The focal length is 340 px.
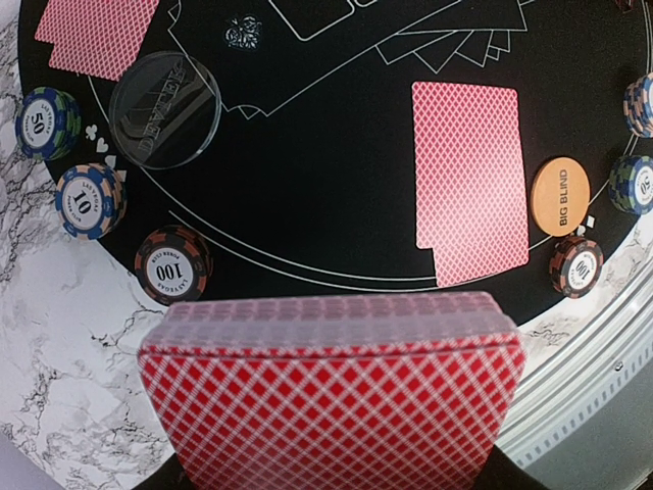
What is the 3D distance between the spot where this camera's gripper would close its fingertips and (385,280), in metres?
0.105

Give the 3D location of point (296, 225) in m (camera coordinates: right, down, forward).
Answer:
(-0.019, -0.014, 0.174)

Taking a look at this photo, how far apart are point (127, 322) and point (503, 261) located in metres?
0.234

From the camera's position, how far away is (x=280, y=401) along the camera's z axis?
52mm

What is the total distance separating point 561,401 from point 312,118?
30.2 centimetres

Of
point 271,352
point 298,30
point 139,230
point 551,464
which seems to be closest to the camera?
point 271,352

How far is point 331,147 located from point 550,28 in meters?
0.156

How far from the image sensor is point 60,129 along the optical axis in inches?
5.19

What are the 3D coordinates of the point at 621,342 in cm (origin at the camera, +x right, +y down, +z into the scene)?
(26.1, 8.2, 22.8)

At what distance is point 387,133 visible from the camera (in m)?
0.164

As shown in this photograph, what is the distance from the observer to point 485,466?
0.059 metres

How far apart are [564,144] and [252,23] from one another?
0.619 feet

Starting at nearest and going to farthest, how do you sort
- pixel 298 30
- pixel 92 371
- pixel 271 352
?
pixel 271 352 < pixel 298 30 < pixel 92 371

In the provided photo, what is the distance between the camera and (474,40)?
0.150 meters

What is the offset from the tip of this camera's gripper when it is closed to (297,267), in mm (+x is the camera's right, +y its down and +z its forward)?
(-20, -45, 88)

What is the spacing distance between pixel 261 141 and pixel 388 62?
0.075 meters

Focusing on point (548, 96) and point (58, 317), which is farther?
point (58, 317)

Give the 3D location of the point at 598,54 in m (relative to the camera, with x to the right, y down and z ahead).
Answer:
(0.173, -0.129, 0.152)

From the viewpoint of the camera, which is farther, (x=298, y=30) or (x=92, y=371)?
(x=92, y=371)

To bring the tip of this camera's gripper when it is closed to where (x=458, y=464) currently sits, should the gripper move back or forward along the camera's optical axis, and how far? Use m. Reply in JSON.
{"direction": "back", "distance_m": 0.034}

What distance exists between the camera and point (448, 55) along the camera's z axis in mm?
153

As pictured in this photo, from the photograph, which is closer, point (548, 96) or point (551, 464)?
point (548, 96)

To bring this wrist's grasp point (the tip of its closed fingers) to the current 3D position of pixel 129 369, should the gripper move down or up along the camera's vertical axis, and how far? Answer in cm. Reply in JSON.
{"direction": "down", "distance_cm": 2.6}

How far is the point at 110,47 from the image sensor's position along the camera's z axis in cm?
13.7

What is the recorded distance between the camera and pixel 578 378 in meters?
0.233

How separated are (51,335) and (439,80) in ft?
0.982

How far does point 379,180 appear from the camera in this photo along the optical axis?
6.71 inches
